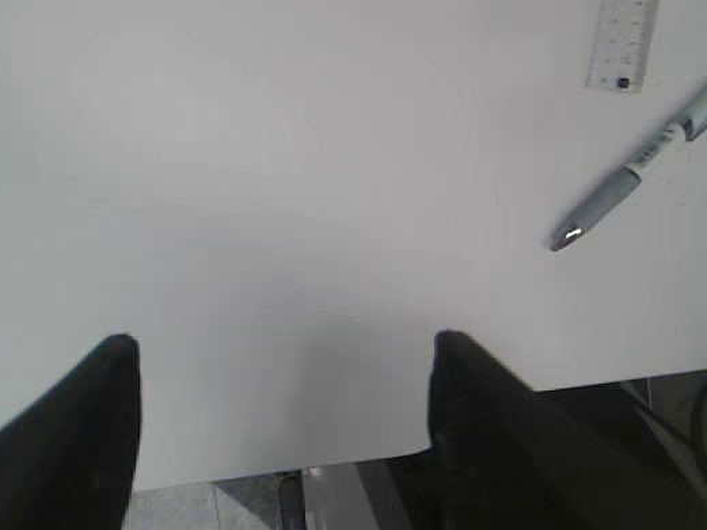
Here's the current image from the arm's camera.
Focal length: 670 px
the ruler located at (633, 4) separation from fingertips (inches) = 12.7
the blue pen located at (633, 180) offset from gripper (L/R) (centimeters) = 18.0 to the right
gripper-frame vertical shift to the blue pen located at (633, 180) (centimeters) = 3.9 down
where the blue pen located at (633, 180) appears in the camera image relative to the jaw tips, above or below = above
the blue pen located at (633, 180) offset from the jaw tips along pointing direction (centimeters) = 22.6
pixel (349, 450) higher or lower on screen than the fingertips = lower
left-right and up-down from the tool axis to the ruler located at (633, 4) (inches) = 7.2 to the right, 1.8 up
